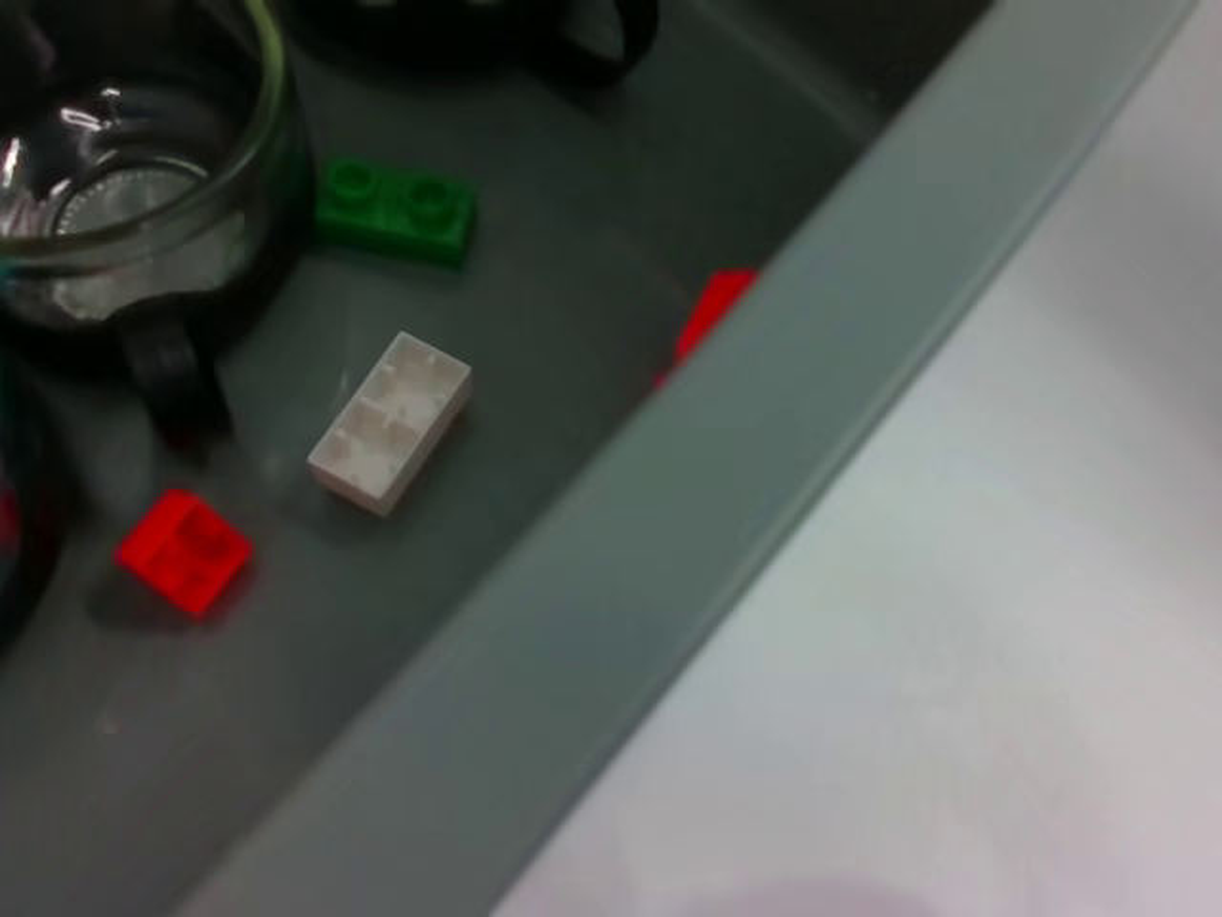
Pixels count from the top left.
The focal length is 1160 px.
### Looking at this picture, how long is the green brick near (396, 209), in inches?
about 1.3 in

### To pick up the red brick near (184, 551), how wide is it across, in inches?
about 0.8 in

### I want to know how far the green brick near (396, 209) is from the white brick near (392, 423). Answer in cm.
about 5.1 cm

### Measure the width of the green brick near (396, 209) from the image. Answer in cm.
about 1.8 cm

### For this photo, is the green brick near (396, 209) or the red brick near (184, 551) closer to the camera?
the red brick

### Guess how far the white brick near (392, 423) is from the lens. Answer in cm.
about 21.8 cm

